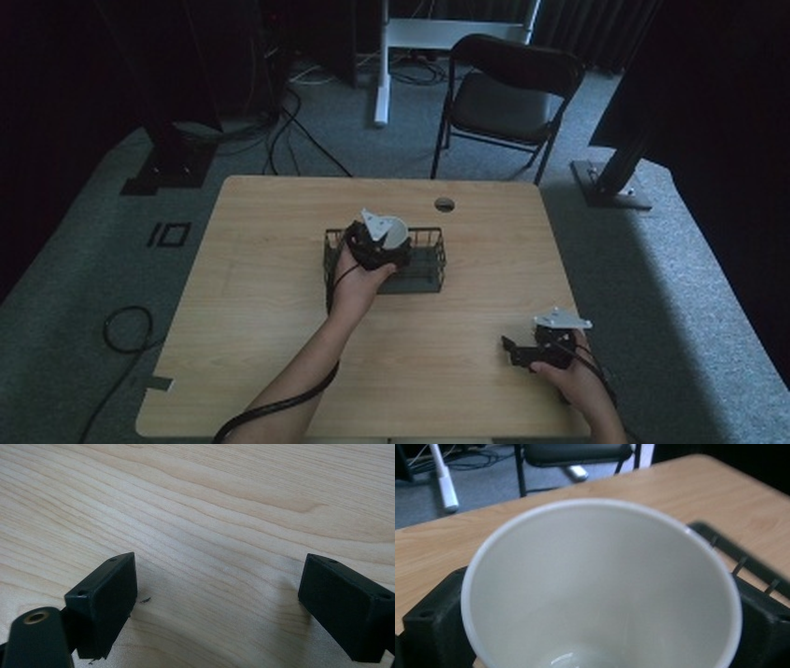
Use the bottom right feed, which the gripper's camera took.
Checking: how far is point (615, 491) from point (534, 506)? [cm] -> About 11.7 centimeters
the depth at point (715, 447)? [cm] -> About 116.4 centimeters
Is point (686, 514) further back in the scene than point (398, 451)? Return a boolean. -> False
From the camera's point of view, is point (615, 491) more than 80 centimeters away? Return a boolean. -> False
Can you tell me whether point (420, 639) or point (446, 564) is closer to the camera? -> Point (420, 639)
